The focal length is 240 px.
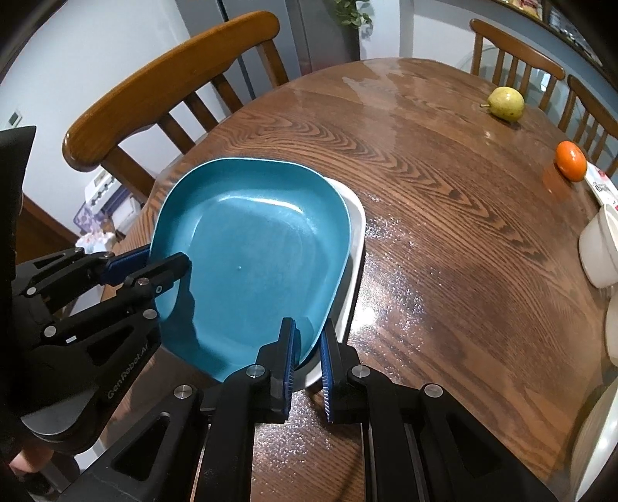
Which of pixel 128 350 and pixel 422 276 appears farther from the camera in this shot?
pixel 422 276

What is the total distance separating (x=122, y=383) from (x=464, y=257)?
21.5 centimetres

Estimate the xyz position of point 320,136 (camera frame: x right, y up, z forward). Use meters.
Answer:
(0.014, 0.136, 0.227)

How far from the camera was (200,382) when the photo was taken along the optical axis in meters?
0.145

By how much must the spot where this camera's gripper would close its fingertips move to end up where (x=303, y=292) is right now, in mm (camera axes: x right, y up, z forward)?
(-3, 20, 13)

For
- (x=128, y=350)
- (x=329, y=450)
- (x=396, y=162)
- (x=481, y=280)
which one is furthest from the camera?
(x=396, y=162)

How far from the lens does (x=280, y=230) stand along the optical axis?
0.499 feet

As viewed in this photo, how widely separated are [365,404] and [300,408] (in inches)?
3.16

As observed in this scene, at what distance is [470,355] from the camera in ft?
0.409

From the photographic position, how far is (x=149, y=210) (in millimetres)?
227

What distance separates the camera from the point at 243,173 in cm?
14.8

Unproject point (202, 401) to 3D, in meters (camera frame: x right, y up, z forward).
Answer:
(-0.035, -0.047, 0.066)

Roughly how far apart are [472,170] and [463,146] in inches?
1.59

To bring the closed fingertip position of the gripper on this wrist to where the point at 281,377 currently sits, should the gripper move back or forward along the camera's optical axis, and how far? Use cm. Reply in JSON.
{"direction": "back", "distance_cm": 4.8}

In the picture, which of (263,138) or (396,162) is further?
(263,138)

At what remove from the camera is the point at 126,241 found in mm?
216

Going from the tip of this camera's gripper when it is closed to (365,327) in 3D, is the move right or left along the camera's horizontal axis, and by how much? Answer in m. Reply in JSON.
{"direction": "right", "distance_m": 0.036}

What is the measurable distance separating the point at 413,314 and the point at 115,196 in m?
1.551

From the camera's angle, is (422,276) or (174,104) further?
(174,104)

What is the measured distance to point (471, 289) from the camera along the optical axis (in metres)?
0.142

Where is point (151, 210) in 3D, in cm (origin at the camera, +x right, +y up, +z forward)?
(-17.8, 6.2, 22.6)

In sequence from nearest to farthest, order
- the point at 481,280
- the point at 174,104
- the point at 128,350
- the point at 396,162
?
the point at 128,350
the point at 481,280
the point at 396,162
the point at 174,104

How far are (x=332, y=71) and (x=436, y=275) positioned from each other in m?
0.376

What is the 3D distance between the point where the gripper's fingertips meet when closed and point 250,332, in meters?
0.038

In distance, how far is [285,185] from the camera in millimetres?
148

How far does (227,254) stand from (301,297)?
2.28 inches

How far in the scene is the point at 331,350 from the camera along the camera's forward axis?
0.311 feet
